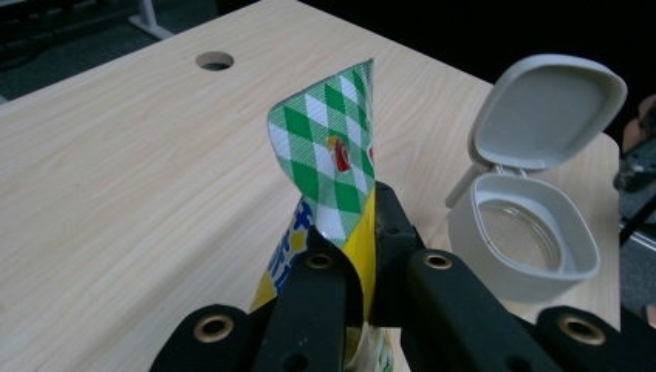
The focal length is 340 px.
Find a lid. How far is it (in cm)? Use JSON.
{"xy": [554, 101], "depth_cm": 20.4}
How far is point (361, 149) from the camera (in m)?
0.08
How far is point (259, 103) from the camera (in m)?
0.40
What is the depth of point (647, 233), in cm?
116.5
